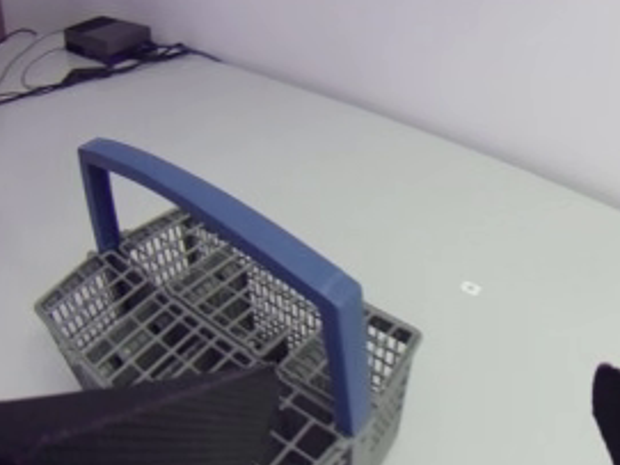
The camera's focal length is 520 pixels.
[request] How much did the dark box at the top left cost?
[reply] I can't tell its price from the photo.
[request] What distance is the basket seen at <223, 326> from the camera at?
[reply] about 30.5 centimeters
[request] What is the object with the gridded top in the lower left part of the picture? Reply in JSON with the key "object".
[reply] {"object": "cutlery basket"}
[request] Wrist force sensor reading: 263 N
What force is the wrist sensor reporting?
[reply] The wrist sensor is reporting 263 N.
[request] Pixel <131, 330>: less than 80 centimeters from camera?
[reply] yes
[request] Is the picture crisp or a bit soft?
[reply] A bit soft
